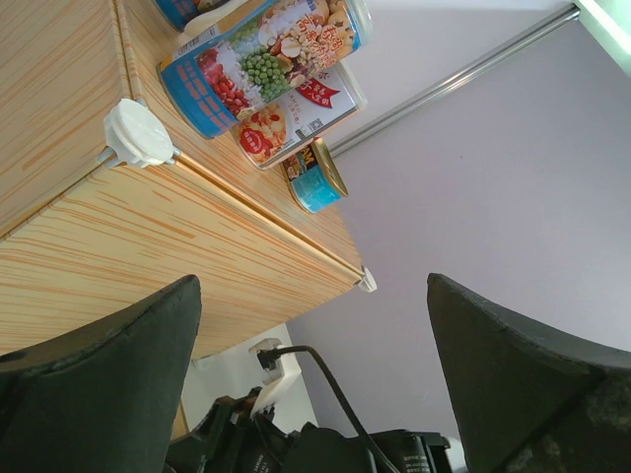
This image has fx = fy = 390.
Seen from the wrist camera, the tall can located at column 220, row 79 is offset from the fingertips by 0.063 m left.
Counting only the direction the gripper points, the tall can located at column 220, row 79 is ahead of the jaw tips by 0.165 m.
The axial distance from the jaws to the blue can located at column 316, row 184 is 0.239 m.
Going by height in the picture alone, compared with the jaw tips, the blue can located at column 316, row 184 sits higher.
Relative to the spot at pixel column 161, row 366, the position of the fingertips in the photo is higher.
